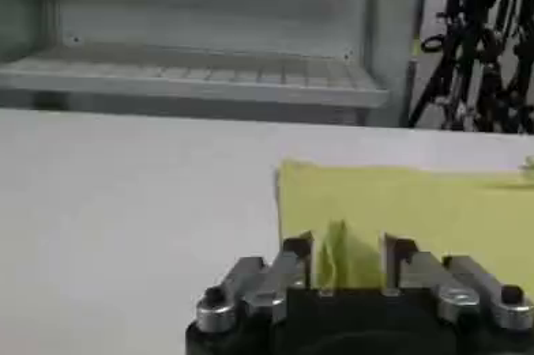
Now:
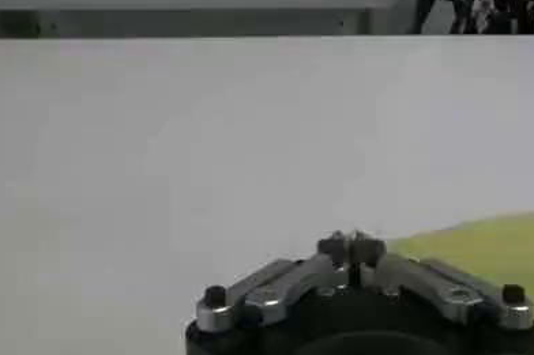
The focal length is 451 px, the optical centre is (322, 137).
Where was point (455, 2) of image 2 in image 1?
[445, 106]
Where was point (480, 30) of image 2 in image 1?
[467, 130]
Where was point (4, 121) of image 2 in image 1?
[48, 170]
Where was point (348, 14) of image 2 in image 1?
[345, 111]
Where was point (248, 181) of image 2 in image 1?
[235, 223]
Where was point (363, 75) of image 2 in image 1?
[340, 155]
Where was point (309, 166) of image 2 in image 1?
[285, 216]
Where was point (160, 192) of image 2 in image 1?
[165, 226]
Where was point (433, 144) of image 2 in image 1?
[388, 208]
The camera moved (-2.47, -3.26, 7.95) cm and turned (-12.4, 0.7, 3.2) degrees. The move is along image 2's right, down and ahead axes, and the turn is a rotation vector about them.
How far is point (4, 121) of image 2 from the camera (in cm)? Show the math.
Same point in image 1: (48, 170)
Lens distortion: small
Corrected for the turn = (48, 170) rotated by (12.4, -0.7, -3.2) degrees = (39, 88)
Disparity in x = 39 - 4 = 35 px
Pixels from centre = 39 - 322 = -283 px
Depth = (focal length * move right - pixels from centre * move ahead) / disparity = (451 * (-2.47) - (-283) * 7.95) / 35 = (-1113.97 - (-2249.85)) / 35 = 1135.88 / 35 = 32.5 cm
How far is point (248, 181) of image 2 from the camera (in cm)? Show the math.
Same point in image 1: (235, 223)
Lens distortion: small
Corrected for the turn = (235, 223) rotated by (12.4, -0.7, -3.2) degrees = (233, 129)
Disparity in y = 129 - 181 = -52 px
Pixels from centre = 129 - 137 = -8 px
Depth = (focal length * move down - pixels from centre * move ahead) / disparity = (451 * (-3.26) - (-8) * 7.95) / (-52) = (-1470.26 - (-63.6)) / (-52) = -1406.66 / (-52) = 27.1 cm
